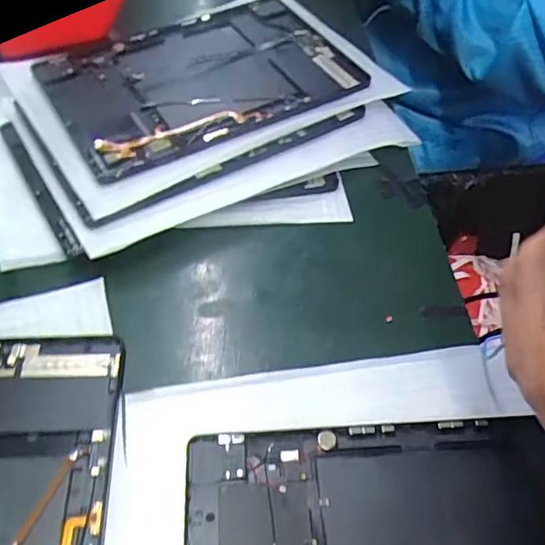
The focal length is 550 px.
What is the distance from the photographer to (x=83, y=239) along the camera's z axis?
35.7cm

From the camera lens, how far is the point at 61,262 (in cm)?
35.4

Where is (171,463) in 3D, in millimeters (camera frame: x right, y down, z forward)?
(-53, 100, 288)

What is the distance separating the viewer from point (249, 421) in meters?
0.301

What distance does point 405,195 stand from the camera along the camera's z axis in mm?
422

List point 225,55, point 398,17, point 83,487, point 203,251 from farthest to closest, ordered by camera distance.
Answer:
point 398,17 > point 225,55 > point 203,251 > point 83,487

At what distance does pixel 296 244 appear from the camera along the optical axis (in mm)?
387

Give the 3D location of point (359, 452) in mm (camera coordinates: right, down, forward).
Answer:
(47, 96, 295)

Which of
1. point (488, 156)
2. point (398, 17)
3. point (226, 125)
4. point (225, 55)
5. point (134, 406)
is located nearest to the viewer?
point (134, 406)

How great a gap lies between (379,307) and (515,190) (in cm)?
42.1

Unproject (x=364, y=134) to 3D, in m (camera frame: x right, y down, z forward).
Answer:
(0.071, -0.108, 0.431)

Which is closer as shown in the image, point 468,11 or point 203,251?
point 203,251

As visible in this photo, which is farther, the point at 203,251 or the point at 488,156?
the point at 488,156

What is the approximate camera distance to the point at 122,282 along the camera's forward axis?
350 mm

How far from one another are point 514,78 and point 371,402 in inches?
18.49

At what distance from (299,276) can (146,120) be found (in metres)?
0.171

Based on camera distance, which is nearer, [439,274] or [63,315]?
[63,315]

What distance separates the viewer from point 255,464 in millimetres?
289

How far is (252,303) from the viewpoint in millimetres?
358

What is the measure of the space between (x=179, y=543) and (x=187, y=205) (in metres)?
0.211

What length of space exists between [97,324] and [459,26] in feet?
1.594

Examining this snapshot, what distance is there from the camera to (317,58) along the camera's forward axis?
0.473 metres

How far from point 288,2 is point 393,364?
36.4 centimetres
